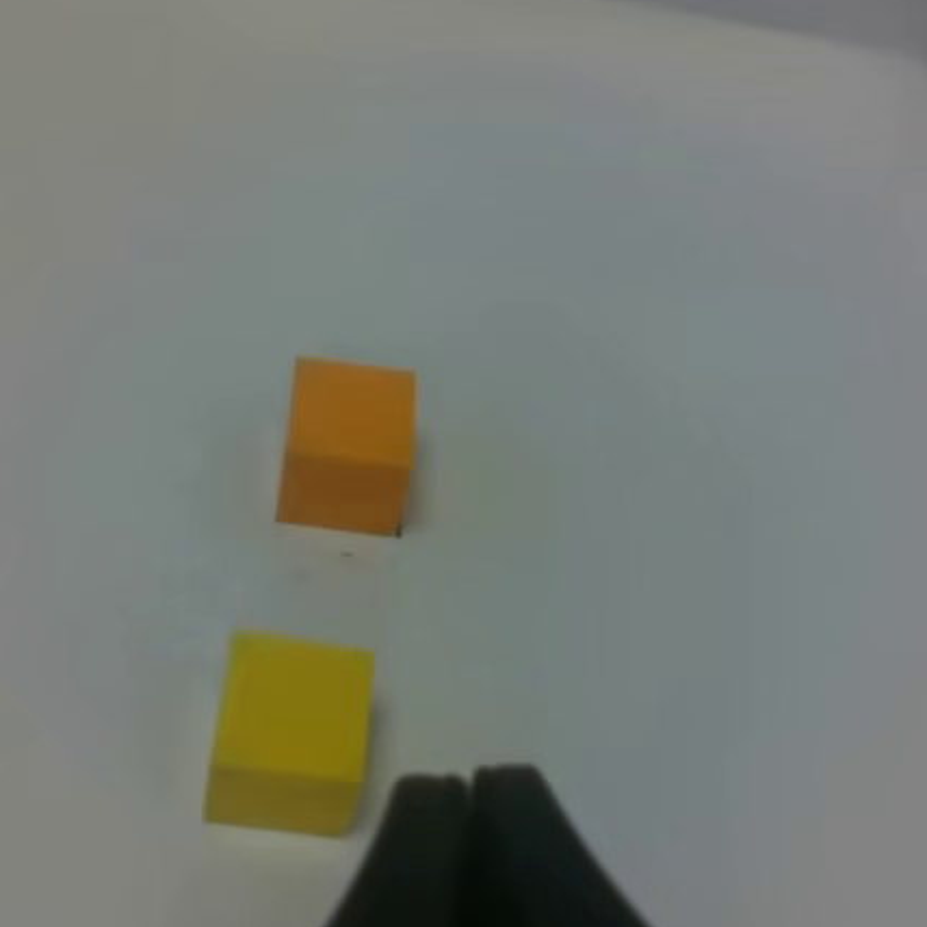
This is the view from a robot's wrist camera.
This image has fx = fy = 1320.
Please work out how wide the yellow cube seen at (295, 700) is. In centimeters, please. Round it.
Approximately 4 centimeters
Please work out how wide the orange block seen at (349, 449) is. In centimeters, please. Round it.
Approximately 4 centimeters
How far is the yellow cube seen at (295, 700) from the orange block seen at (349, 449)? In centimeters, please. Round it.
Approximately 9 centimeters
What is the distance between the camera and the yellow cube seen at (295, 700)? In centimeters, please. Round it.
Approximately 36 centimeters
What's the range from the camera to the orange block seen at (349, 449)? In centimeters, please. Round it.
Approximately 42 centimeters
